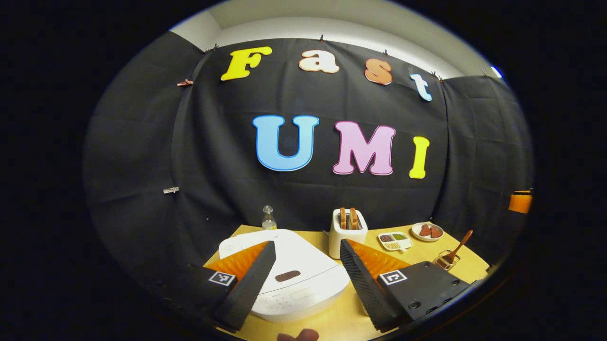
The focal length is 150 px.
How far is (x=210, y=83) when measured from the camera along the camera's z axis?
63.6cm

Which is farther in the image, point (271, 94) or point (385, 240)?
point (271, 94)

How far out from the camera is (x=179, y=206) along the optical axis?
2.114ft

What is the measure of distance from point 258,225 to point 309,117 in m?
0.70

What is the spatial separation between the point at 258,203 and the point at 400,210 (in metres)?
0.80

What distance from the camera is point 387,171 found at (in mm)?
715

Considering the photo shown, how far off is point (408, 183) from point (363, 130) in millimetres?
424

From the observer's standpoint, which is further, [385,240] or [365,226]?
[385,240]

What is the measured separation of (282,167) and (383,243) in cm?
62.5

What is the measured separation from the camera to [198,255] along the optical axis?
0.68 meters

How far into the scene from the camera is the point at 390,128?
68.9cm

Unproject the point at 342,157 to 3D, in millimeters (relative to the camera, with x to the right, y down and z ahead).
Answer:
(188, -84, 723)

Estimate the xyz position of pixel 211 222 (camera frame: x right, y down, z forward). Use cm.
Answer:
(-55.5, 34.1, 73.9)

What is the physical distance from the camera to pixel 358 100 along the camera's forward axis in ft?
2.27

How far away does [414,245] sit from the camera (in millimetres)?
487

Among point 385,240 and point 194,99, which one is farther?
point 194,99

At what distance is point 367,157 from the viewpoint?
71.5 cm

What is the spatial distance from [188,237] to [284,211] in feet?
2.20

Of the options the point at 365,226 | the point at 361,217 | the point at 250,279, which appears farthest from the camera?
the point at 361,217

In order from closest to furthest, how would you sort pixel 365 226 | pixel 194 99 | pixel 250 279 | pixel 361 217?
pixel 250 279, pixel 365 226, pixel 361 217, pixel 194 99

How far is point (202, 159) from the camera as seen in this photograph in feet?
2.29

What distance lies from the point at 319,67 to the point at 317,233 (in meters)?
1.05

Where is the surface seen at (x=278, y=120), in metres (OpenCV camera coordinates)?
(-0.130, -0.295, 0.710)
